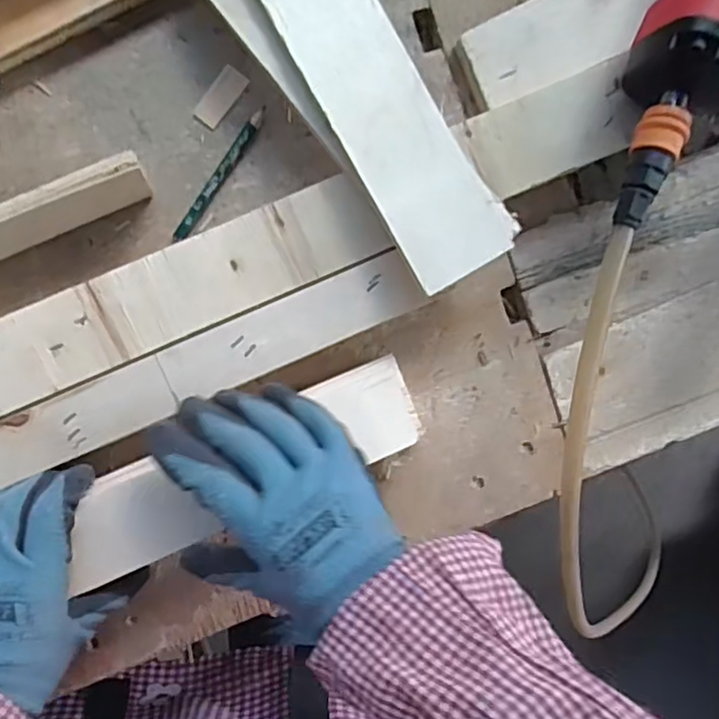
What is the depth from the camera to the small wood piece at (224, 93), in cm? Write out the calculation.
Edge pixels: (240, 71), (201, 124)
True size parallel to the image plane ~ 4.0 cm
Size in the image = sqrt((240 - 201)**2 + (124 - 71)**2) = 66 px
Focal length ~ 630 px
Distance from the camera = focal length * true size / size in the image = 630 * 4.0 / 66 = 38.2 cm
